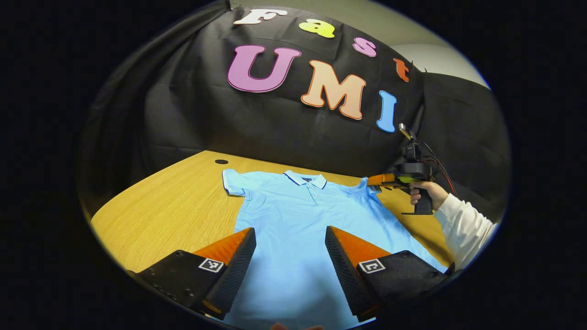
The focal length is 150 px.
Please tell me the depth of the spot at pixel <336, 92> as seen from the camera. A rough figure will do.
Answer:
23 inches
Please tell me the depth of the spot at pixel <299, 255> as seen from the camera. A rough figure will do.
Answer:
7 inches
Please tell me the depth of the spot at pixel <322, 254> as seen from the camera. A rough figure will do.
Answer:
8 inches
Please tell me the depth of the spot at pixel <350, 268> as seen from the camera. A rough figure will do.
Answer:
3 inches
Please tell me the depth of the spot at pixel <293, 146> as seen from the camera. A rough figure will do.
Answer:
26 inches
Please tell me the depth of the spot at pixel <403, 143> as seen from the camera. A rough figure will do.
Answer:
27 inches
